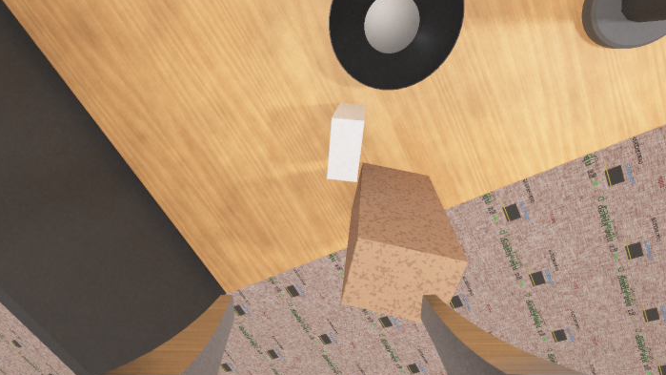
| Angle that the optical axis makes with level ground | 67° |
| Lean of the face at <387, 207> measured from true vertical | 0° |
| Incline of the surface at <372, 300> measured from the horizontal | 0° |
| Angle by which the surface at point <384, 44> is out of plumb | 90° |
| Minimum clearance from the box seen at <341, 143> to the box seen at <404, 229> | 0.5in |
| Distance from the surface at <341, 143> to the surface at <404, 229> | 4.4in |
